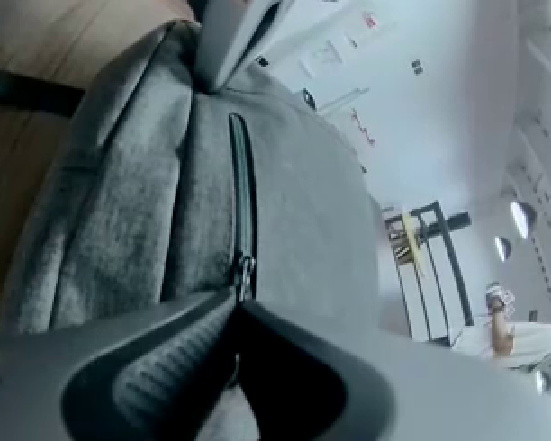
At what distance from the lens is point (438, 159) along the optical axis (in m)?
4.214

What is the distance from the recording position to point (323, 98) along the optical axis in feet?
9.961

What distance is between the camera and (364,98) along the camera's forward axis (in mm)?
3067

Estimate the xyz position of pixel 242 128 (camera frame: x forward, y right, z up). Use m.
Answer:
(0.192, -0.024, 0.067)

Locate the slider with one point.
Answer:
(243, 274)

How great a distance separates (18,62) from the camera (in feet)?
0.453

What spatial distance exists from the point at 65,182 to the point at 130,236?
44 mm

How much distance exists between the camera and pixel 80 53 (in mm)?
185

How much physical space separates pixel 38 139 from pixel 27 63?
0.073m

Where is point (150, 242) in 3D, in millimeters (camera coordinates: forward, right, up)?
(126, -60, -12)

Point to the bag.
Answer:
[296, 222]

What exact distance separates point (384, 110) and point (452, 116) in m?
1.074

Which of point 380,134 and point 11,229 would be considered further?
point 380,134

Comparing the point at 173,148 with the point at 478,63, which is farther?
the point at 478,63

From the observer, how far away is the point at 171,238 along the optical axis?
13.3 cm

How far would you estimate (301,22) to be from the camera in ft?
6.866

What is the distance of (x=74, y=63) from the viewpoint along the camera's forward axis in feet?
0.591

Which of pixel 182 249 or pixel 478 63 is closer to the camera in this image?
pixel 182 249

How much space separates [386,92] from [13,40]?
353.9 cm
